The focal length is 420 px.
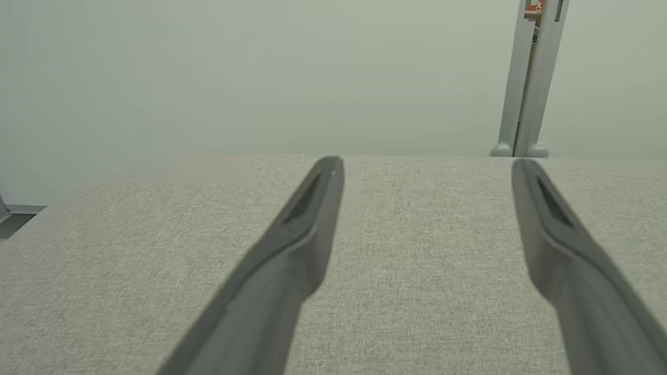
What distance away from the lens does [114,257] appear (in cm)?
34.5

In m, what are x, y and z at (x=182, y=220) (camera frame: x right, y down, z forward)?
(-0.121, 0.026, 0.374)

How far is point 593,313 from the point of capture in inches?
2.51

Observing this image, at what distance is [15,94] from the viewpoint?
81.1 centimetres

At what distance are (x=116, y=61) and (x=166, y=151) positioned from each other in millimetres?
174

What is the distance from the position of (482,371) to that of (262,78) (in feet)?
2.008

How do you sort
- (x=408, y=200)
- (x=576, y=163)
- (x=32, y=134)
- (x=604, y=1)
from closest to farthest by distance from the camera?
(x=408, y=200) → (x=576, y=163) → (x=604, y=1) → (x=32, y=134)

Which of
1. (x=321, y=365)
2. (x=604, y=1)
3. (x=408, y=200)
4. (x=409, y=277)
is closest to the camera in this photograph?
(x=321, y=365)

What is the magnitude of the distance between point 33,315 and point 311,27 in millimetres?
521

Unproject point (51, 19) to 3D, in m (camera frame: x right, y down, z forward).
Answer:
(-0.449, -0.272, 0.726)

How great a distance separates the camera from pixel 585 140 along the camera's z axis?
70.6 cm

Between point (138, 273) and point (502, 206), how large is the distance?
0.286 metres

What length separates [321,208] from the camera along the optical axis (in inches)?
3.52

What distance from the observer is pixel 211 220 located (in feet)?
1.209

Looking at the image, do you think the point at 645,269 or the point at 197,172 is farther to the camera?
the point at 197,172

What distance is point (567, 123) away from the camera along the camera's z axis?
2.272 feet

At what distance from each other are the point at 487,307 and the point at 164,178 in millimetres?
332

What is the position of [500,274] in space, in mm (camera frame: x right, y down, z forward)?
(118, 62, 286)

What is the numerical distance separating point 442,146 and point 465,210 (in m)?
0.416

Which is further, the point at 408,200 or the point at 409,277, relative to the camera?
the point at 408,200

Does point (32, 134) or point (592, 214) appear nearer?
point (592, 214)

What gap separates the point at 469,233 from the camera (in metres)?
0.325

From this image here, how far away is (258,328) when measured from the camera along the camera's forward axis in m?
0.070
